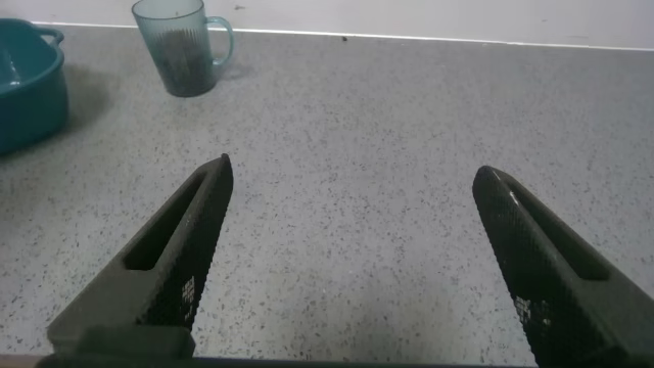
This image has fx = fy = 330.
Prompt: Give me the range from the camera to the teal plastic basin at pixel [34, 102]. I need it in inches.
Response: Approximately 14 in.

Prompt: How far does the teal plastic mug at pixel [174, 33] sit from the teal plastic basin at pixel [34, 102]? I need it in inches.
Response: Approximately 7 in.

